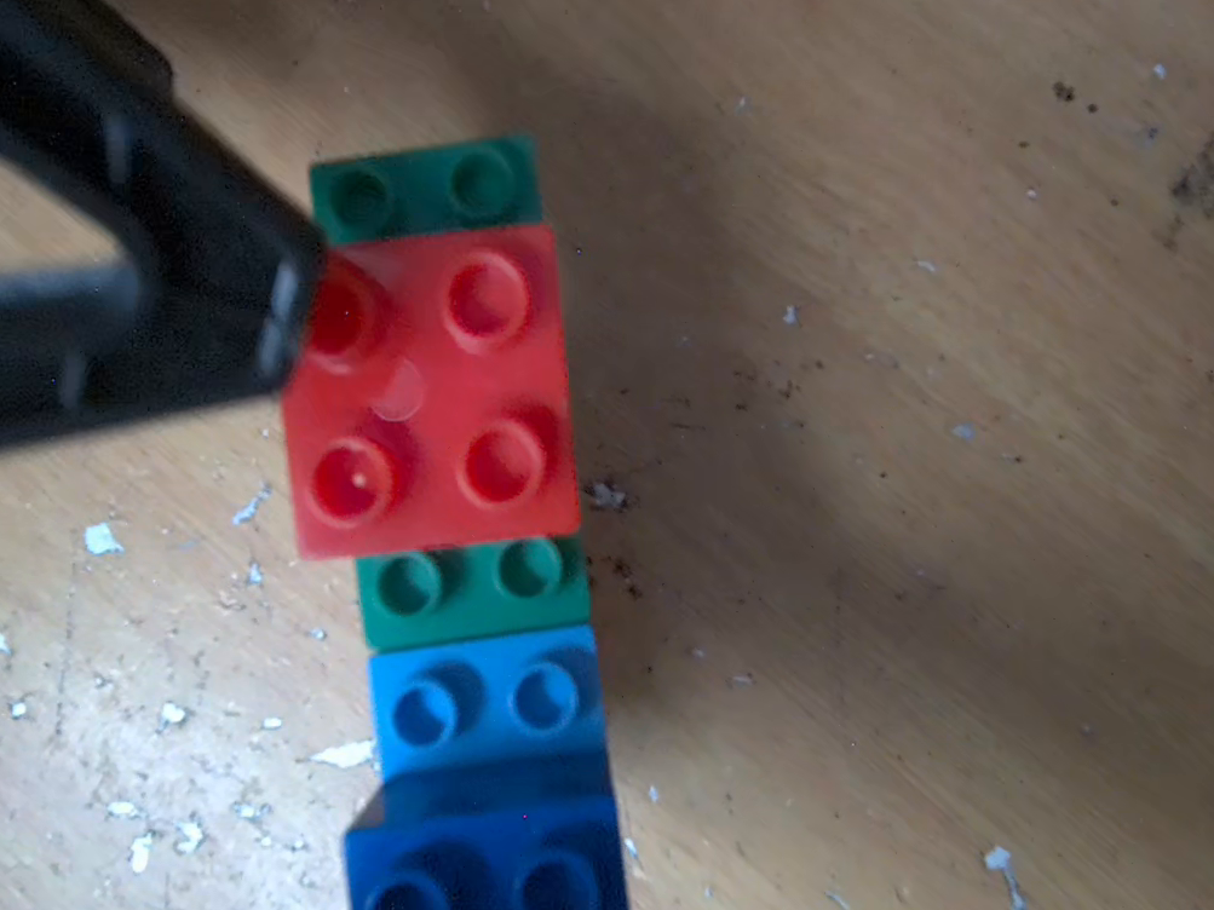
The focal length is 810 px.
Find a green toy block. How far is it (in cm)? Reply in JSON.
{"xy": [447, 595], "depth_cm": 11.0}
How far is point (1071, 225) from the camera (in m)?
0.184
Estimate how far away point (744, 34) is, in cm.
18.6
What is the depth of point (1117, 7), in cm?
18.5
